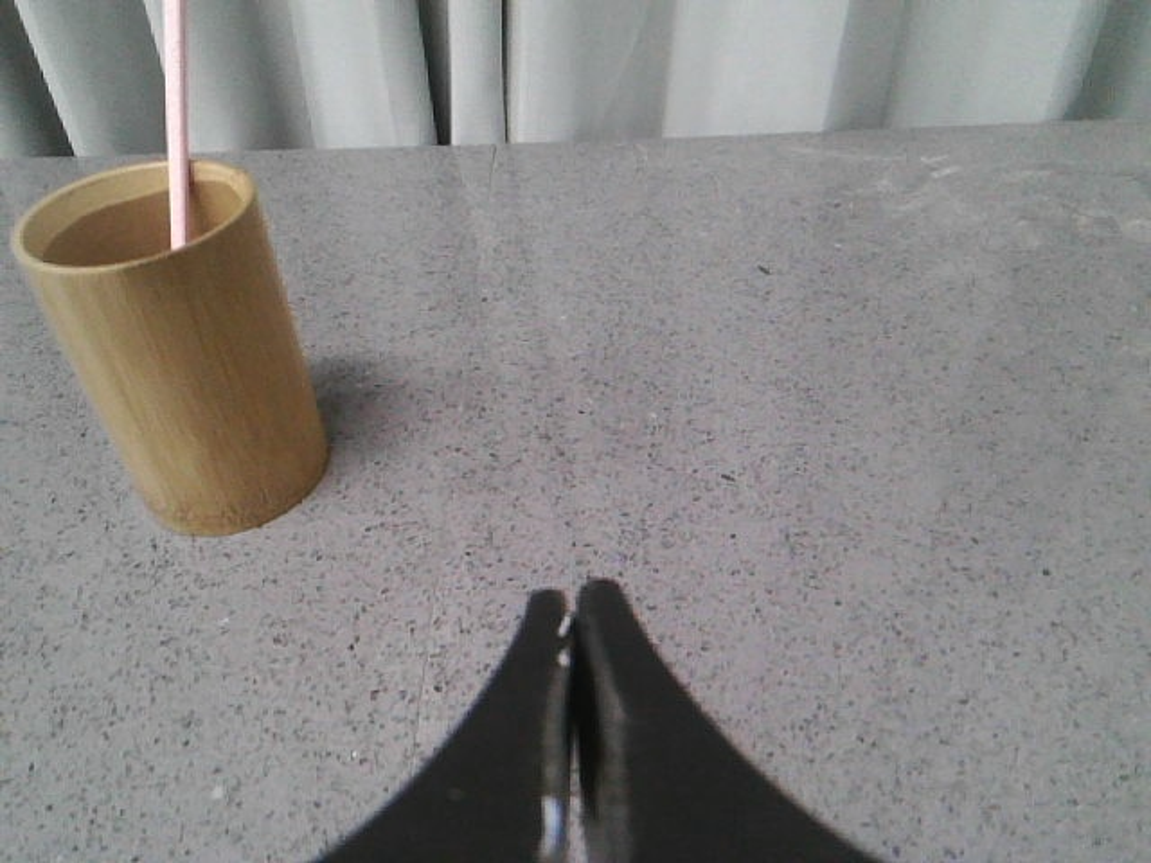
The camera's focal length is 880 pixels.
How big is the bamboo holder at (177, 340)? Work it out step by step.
Actual size ≈ 14.7 cm
Opposite edges: (112, 171), (277, 514)
Size in pixels = sqrt((277 - 112)^2 + (514 - 171)^2) = 381 px
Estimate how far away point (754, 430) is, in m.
0.407
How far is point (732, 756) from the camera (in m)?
0.074
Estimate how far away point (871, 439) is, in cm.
40.0
